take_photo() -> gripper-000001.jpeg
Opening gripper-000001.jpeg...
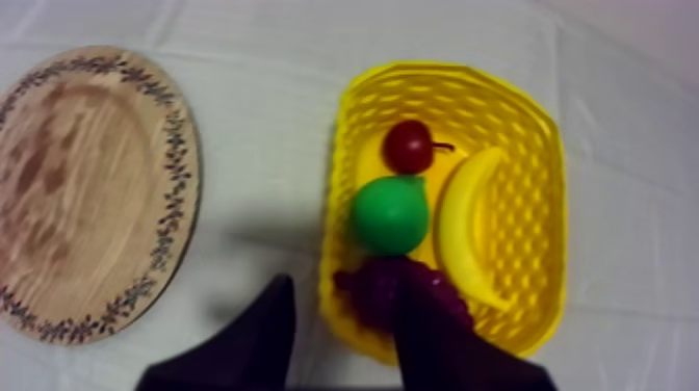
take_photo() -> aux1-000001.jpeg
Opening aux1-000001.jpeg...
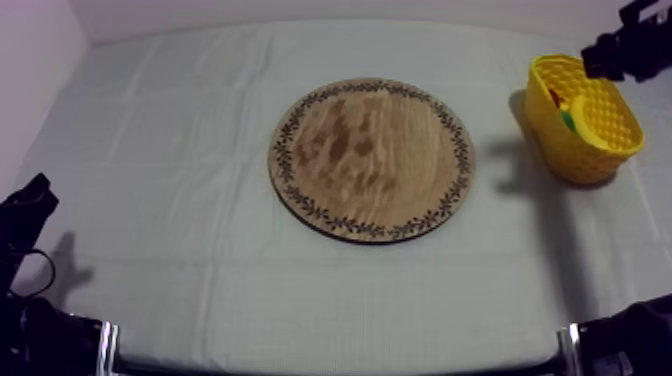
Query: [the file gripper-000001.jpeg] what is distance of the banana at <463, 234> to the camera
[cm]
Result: 32.6 cm.
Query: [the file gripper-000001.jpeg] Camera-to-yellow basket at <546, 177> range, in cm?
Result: 30.4 cm.
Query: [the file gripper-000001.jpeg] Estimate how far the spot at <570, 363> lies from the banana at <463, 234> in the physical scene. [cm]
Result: 19.6 cm.
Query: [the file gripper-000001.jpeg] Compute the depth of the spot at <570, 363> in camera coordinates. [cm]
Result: 35.2 cm.
